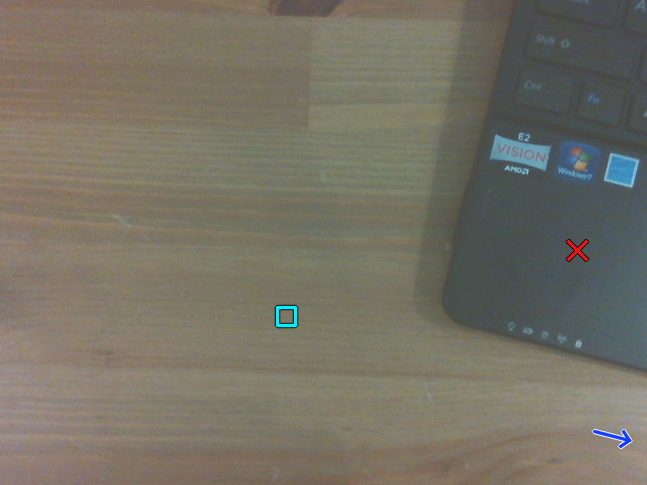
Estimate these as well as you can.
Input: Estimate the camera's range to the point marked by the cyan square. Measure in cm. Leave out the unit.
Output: 24.2
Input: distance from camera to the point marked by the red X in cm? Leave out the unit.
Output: 23.5
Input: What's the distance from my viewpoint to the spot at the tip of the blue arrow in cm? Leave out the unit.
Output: 23.3
